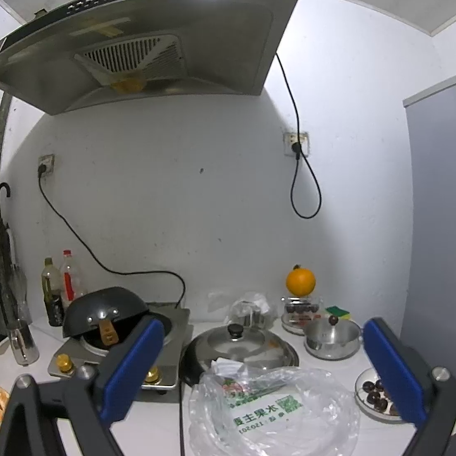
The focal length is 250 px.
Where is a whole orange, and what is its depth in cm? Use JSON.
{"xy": [300, 282], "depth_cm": 76.2}
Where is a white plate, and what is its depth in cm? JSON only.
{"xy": [366, 405], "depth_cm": 39.3}
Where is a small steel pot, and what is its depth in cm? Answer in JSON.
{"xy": [332, 338], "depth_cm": 64.6}
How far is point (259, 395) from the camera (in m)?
0.489
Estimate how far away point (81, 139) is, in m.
0.731
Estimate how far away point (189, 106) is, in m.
0.784
